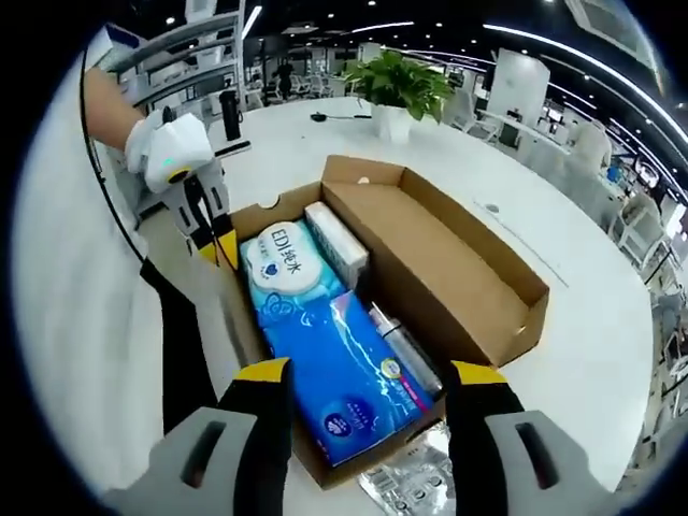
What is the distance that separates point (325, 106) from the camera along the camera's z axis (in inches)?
45.40

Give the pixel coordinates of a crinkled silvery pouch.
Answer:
(414, 489)

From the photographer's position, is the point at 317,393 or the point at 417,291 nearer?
the point at 317,393

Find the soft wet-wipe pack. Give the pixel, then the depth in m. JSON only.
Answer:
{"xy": [339, 366], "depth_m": 0.169}

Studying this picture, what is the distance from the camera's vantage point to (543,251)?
0.380 meters

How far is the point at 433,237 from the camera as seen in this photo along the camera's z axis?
10.92 inches

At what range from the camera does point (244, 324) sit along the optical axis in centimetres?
25.0

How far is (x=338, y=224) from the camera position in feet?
0.894

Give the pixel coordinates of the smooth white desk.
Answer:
(602,355)

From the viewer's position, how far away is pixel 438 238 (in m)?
0.280

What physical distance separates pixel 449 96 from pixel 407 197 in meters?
0.506

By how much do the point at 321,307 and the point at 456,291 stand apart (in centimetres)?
12.9

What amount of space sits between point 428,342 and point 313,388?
116mm

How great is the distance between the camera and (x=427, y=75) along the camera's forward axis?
504 millimetres

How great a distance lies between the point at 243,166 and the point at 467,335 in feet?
2.154

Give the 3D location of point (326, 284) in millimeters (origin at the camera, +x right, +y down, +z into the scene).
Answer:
(-36, 22, 231)

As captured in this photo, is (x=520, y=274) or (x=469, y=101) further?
(x=469, y=101)

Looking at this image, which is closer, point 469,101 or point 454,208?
point 454,208

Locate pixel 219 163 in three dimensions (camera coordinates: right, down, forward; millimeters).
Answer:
(-158, -110, 199)

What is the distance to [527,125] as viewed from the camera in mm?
3213
